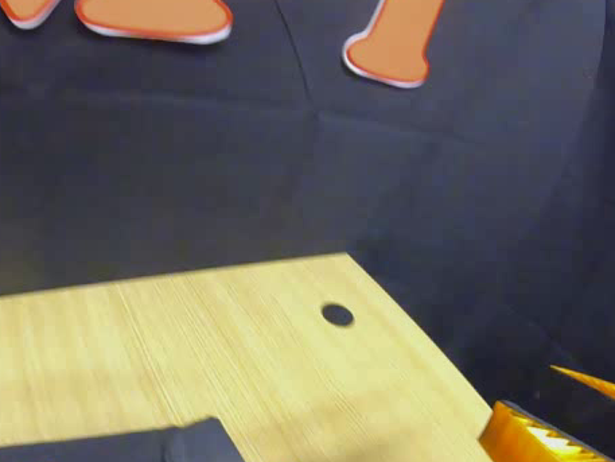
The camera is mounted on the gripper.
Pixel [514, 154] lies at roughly 66.3 cm from the camera.
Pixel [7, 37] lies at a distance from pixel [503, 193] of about 73.3 cm.
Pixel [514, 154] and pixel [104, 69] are 62.7 cm apart.
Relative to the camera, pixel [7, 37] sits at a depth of 22.6 cm.
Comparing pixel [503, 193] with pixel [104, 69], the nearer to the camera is pixel [104, 69].
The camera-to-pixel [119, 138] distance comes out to 33.4 cm.
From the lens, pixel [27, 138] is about 28.3 cm away.
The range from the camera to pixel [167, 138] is 36.3 cm.
